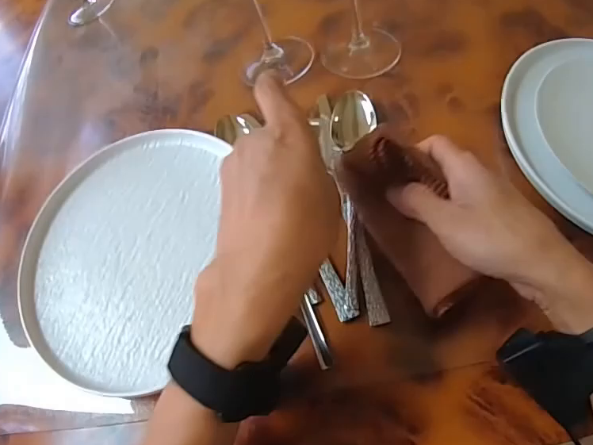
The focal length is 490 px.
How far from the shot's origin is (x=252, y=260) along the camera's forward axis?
0.784ft

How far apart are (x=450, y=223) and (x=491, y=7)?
13.44 inches

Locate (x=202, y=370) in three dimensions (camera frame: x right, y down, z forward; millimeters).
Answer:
(-47, 72, 231)

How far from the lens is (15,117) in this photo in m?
0.575

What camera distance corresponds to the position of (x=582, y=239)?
1.098 ft

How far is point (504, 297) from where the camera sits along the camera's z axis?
0.323 meters

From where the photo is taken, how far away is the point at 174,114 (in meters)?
0.486

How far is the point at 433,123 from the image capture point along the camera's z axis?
413 millimetres

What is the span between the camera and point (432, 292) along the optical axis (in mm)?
289

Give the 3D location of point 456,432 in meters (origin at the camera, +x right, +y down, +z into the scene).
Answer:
(0.109, 0.138, 0.293)

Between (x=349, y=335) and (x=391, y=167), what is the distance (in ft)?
0.406

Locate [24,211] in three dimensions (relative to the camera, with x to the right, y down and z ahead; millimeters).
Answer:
(-294, -23, 472)

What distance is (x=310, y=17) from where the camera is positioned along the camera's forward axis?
509 mm

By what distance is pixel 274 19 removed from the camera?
520 millimetres
